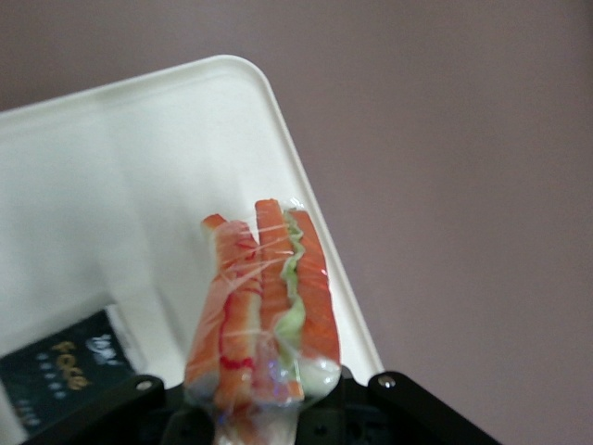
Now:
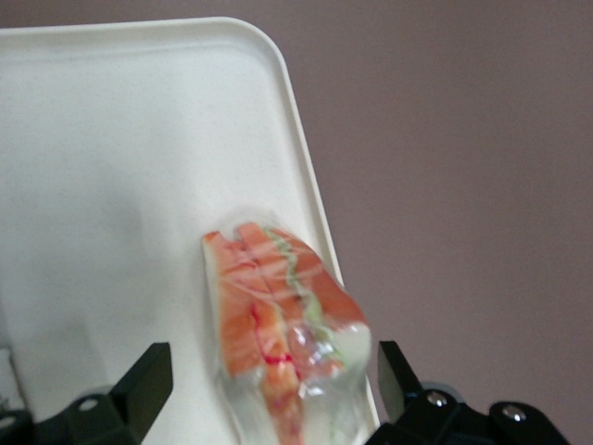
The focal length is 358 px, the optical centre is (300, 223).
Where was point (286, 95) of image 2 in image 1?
[272, 106]
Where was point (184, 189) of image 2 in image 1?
[209, 185]
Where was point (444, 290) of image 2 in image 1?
[409, 235]
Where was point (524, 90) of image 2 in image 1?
[465, 69]
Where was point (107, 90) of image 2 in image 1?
[146, 122]
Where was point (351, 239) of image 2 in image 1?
[333, 206]
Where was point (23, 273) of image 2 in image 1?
[113, 254]
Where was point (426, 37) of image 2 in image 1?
[378, 39]
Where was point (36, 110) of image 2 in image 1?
[102, 144]
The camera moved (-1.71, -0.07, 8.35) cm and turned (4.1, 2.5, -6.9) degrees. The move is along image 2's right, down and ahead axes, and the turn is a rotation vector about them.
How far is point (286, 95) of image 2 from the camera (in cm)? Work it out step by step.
Match in image 1: (272, 106)
Lens distortion: small
Corrected for the turn = (272, 106) rotated by (-4.1, -2.5, 6.9) degrees = (270, 130)
Parallax in y = 130 − 95 = 35 px
Pixels from centre = 130 − 223 = -93 px
Depth = (focal length × move down − pixels from centre × move ahead) ÷ parallax = (358 × (-0.07) − (-93) × 8.35) ÷ 35 = (-25.06 − (-776.55)) ÷ 35 = 751.49 ÷ 35 = 21.5 cm
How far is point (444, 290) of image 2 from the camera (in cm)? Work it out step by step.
Match in image 1: (409, 235)
Lens distortion: small
Corrected for the turn = (409, 235) rotated by (-4.1, -2.5, 6.9) degrees = (389, 272)
Parallax in x = 389 − 444 = -55 px
Pixels from centre = 389 − 300 = 89 px
Depth = (focal length × move right − pixels from centre × move ahead) ÷ parallax = (358 × (-1.71) − 89 × 8.35) ÷ (-55) = (-612.18 − 743.15) ÷ (-55) = -1355.33 ÷ (-55) = 24.6 cm
